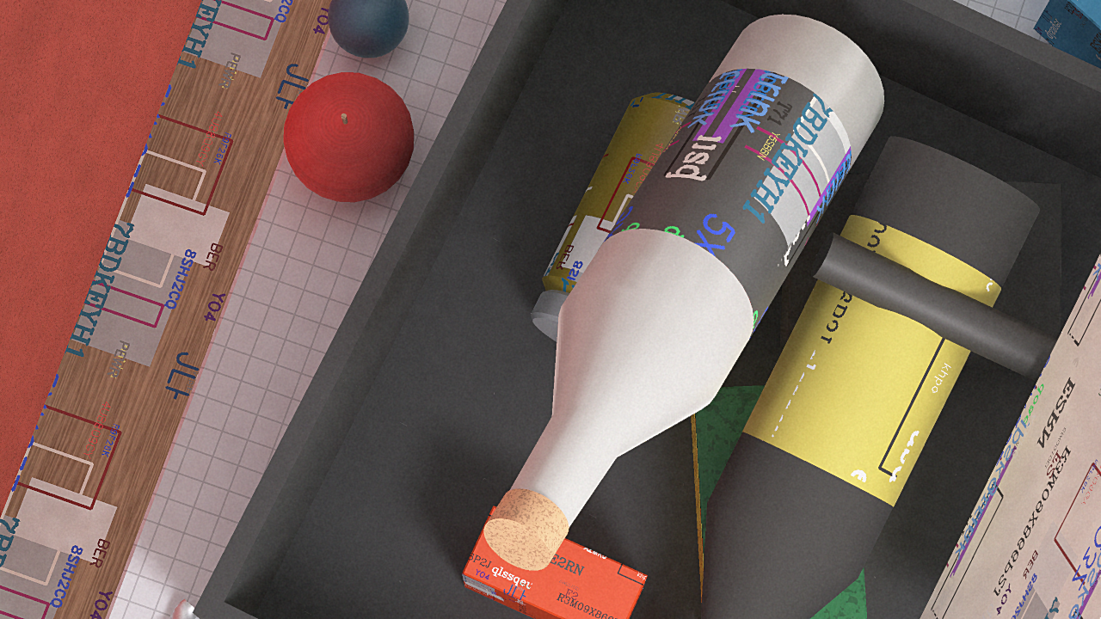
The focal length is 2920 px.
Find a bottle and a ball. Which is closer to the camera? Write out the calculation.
Bottle: at (692, 264), depth ≈ 123.1 cm
Ball: at (368, 26), depth ≈ 141.3 cm
Compare the depths: 123.1 < 141.3
Closer: bottle
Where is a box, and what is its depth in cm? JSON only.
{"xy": [557, 585], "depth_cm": 133.3}
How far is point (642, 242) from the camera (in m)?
1.239
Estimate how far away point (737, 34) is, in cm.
144.9
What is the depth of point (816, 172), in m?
1.290
